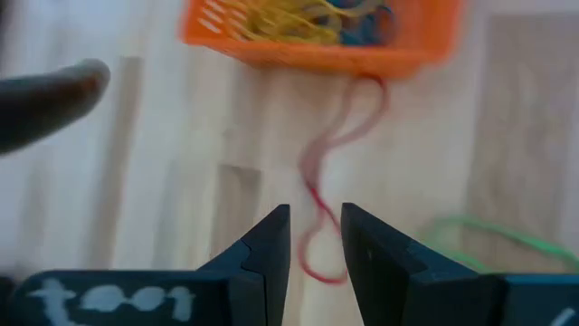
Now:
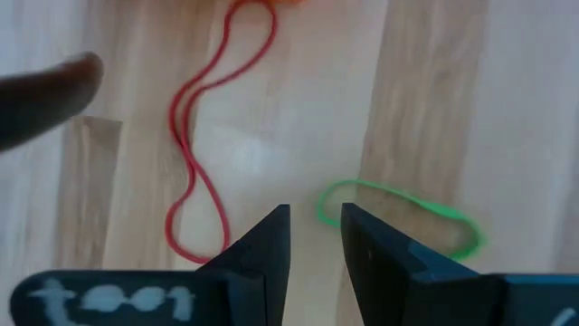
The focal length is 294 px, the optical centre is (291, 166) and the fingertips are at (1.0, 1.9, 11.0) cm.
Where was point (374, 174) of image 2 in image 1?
[476, 213]
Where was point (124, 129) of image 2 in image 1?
[264, 177]
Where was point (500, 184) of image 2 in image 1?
out of view
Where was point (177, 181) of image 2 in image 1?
[308, 217]
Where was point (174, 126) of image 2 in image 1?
[305, 174]
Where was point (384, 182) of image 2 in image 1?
[485, 220]
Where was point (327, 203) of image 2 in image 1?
[436, 238]
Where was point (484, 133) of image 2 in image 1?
out of view
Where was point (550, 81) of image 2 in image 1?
out of view
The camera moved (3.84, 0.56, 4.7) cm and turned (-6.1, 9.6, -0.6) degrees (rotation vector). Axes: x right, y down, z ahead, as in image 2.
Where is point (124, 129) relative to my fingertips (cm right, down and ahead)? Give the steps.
Match in image 1: (264, 177)
Lens distortion: small
Without the rotation = (264, 177) rotated by (6.1, -9.6, 0.6) degrees = (213, 145)
Parallax in x = 213 − 124 = 89 px
Pixels from centre = 213 − 291 = -78 px
Depth = (focal length × move right − pixels from centre × move ahead) ÷ parallax = (294 × 3.84 − (-78) × 4.7) ÷ 89 = (1128.96 − (-366.6)) ÷ 89 = 1495.56 ÷ 89 = 16.8 cm
Right of the camera = (x − centre x) × depth ÷ focal length = (124 − 291) × 16.8 ÷ 294 = -9.5 cm
Down from the camera = (y − centre y) × depth ÷ focal length = (129 − 166) × 16.8 ÷ 294 = -2.1 cm
From the fingertips = (right, down, depth) − fingertips = (-9.5, -2.1, 16.8) − (1.0, 1.9, 11.0) = (-10.5, -4.0, 5.8) cm
Would closing now pinch that exact spot? no
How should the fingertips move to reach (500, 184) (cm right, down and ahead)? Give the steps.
Match in image 1: out of view, so can't triangulate
Estimated depth ≈ 13.4 cm
Right of the camera ≈ 9.7 cm
Down from the camera ≈ 0.8 cm
From the fingertips = (right, down, depth) − fingertips = (9.7, 0.8, 13.4) − (1.0, 1.9, 11.0) = (8.7, -1.1, 2.4) cm
Would closing now pinch that exact spot? no
